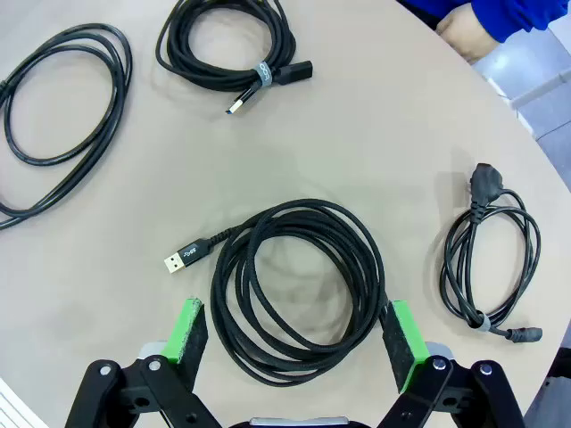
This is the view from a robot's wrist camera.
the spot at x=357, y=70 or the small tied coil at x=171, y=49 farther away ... The spot at x=357, y=70
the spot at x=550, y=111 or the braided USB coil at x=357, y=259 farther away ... The spot at x=550, y=111
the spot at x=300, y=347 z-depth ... 24.8cm
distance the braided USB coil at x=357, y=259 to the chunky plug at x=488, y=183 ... 14.9cm
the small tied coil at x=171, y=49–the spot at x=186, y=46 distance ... 1.5cm
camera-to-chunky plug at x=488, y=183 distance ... 26.2cm
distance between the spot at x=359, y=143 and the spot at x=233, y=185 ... 11.8cm
